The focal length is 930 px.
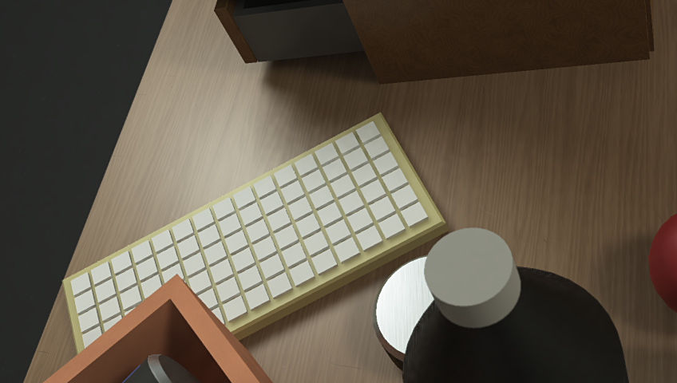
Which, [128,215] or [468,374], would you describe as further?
[128,215]

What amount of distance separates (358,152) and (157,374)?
0.276 metres

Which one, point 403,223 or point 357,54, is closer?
point 403,223

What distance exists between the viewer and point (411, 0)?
71.4cm

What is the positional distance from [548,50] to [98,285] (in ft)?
1.342

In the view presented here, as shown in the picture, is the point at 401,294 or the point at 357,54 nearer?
the point at 401,294

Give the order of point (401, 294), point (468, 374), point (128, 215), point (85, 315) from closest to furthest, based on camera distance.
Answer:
point (468, 374), point (401, 294), point (85, 315), point (128, 215)

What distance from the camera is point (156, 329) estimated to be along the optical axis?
599 millimetres

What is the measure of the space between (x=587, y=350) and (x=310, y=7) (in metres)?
0.497

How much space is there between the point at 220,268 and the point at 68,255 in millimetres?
1488

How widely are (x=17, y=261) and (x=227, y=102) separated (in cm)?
147.3

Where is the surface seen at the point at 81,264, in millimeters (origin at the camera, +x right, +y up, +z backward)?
(-221, -63, -797)

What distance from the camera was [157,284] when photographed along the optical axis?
0.735 meters

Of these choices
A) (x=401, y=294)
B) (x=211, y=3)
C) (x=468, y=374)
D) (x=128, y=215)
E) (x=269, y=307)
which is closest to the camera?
(x=468, y=374)

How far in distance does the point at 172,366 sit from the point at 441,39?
343mm

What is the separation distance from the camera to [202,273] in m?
0.726

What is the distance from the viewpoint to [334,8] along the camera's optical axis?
2.533 ft

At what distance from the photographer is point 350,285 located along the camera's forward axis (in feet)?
2.285

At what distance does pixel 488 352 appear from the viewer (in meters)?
0.322

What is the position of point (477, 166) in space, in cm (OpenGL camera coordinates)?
(10.8, 2.0, -72.1)

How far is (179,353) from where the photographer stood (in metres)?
0.625

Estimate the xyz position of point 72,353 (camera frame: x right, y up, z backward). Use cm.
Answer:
(-21.3, -13.0, -74.5)

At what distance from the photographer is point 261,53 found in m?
0.835
